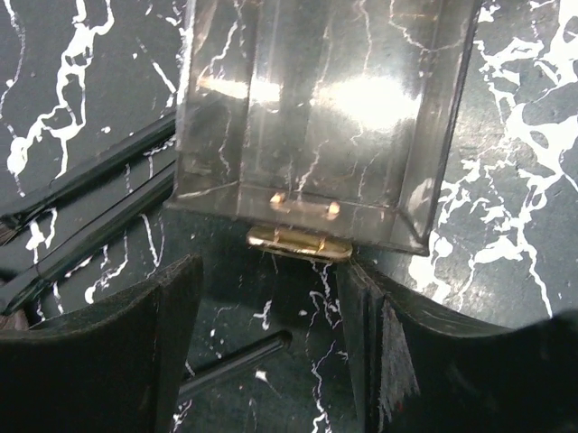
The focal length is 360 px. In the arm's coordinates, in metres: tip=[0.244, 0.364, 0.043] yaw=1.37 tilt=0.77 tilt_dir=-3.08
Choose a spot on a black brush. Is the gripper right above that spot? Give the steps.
Black brush: pixel (97, 234)
Going straight down, the gripper lands at: (284, 247)
Offset right in the picture ≈ -0.096 m
Offset up in the picture ≈ 0.004 m
Picture right, in the arm's axes = (cos(yaw), sin(yaw)) = (cos(1.37), sin(1.37)) = (0.199, 0.980)
Picture up, in the arm's axes = (-sin(yaw), cos(yaw)) = (-0.980, 0.199)
Move = offset right · picture right + offset up · picture up = -0.096 · (0.199, 0.980) + 0.004 · (-0.980, 0.199) = (-0.023, -0.093) m
New position = tip + move = (0.244, 0.364) + (-0.023, -0.093) = (0.221, 0.271) m
Length of the move = √((-0.023)² + (-0.093)²) = 0.096 m
Lined up (within 0.02 m)? 0.096 ≥ 0.02, so no
